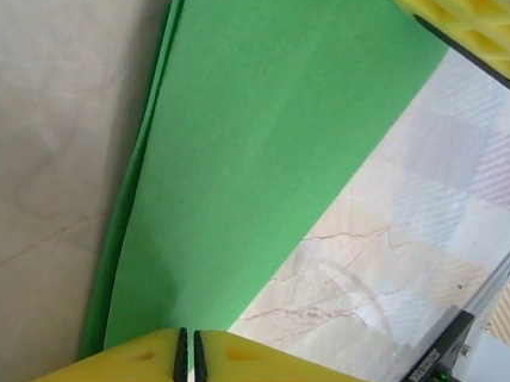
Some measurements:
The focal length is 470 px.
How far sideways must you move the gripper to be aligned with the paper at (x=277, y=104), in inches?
right: 0.7 inches

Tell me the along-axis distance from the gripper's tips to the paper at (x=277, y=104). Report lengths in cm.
1.8 centimeters

